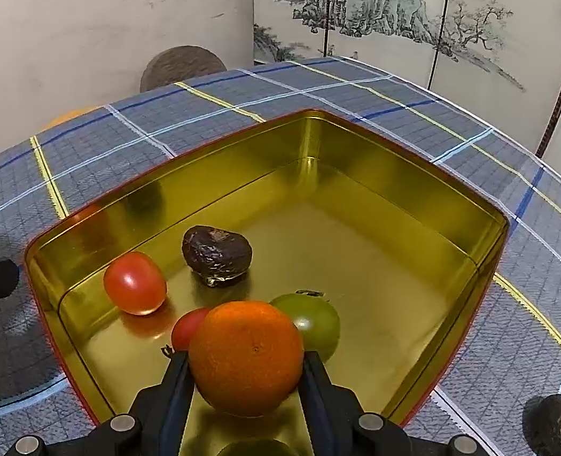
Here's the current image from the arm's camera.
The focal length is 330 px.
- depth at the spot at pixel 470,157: 33.9 centimeters.
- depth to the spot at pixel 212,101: 38.6 centimeters.
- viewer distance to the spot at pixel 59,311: 15.4 centimeters.
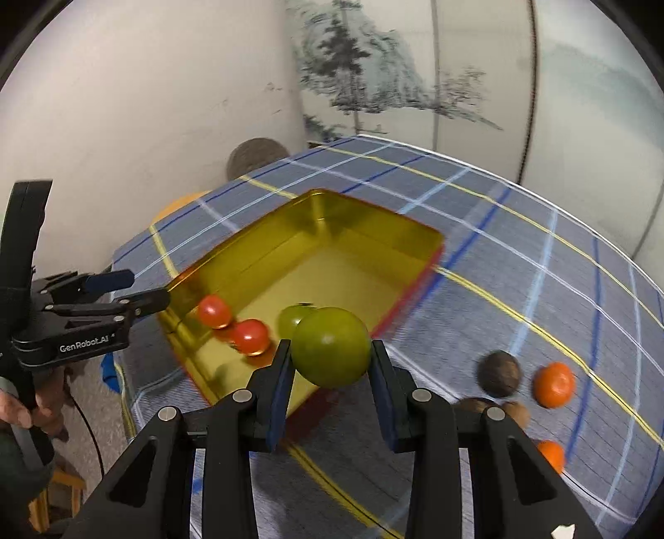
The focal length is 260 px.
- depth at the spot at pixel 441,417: 6.3 centimeters.
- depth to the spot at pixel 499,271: 24.6 centimeters.
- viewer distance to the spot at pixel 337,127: 135.9 centimeters.
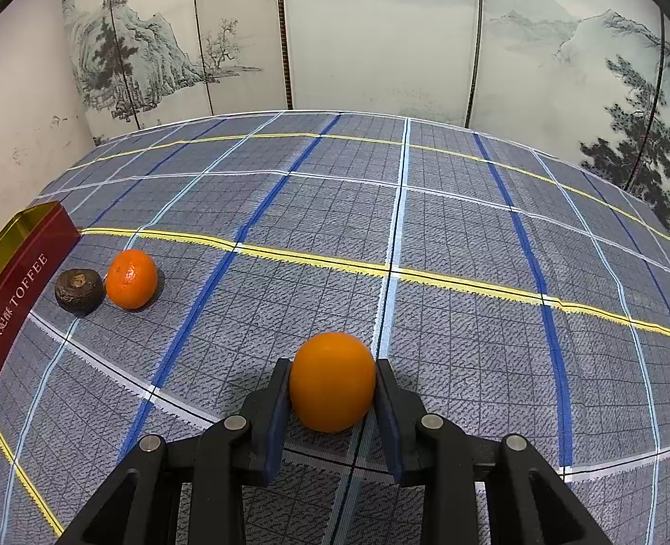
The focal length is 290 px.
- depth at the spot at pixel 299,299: 15.6 centimeters.
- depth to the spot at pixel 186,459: 6.0 centimeters.
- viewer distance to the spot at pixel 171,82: 89.7 centimeters.
